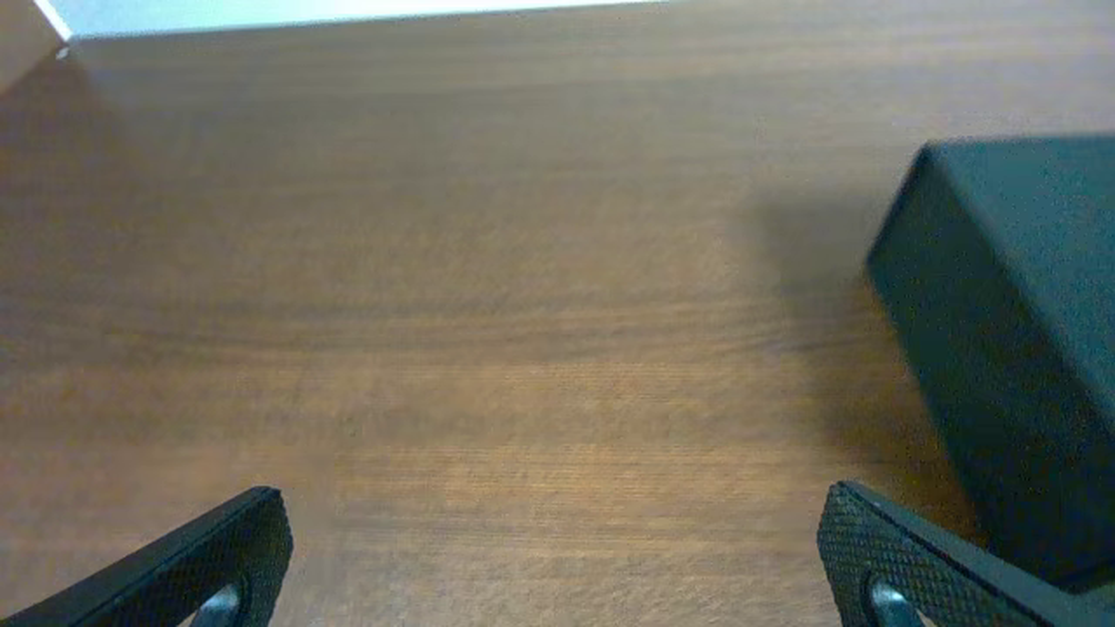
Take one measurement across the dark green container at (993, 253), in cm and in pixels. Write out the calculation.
True size ≈ 17.4 cm
Edges: (991, 141), (991, 537)
Apparent size = 537 - 141 = 396 px
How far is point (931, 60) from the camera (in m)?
0.453
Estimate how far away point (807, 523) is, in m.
0.242
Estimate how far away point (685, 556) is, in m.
0.238
